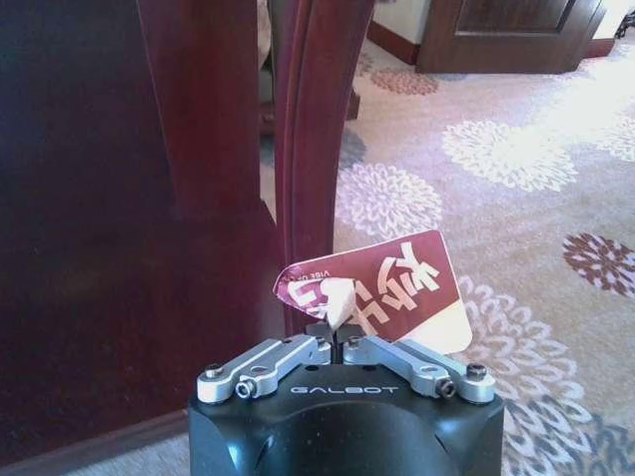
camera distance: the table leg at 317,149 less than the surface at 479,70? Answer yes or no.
Yes

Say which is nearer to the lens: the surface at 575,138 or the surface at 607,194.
surface at 607,194

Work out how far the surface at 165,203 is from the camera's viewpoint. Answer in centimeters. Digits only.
78.0

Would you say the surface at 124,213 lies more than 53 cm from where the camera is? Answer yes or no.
Yes

